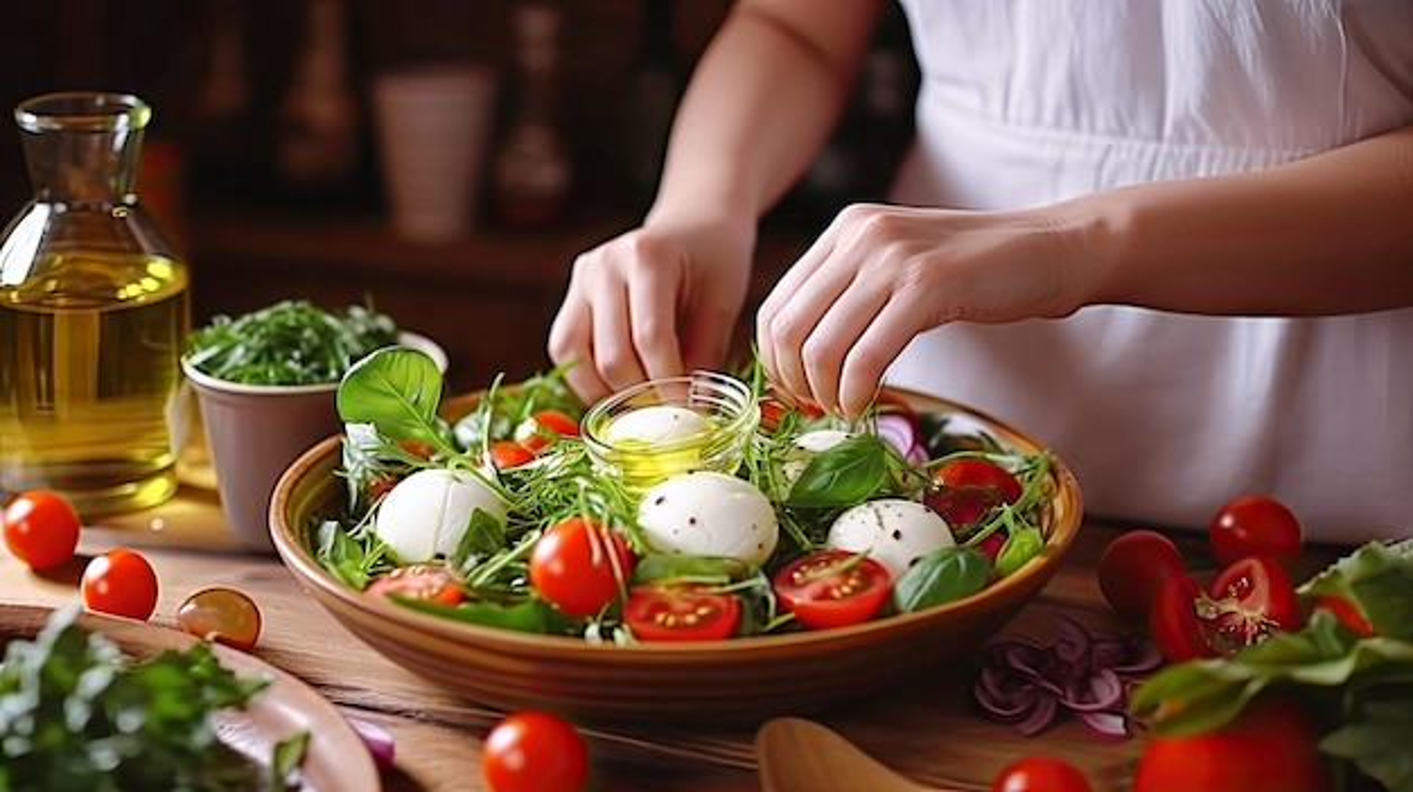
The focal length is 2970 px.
The image puts the small glass bowl near column 671, row 427 at a depth of 1.2 metres.
The estimated depth of the salad from the camera is 1.1 metres.
From where the picture was taken, the cherry tomato near column 680, row 612 is about 1.1 metres away.
The range from the camera to the mozzarella ball near column 709, row 517 is 1.1 metres.
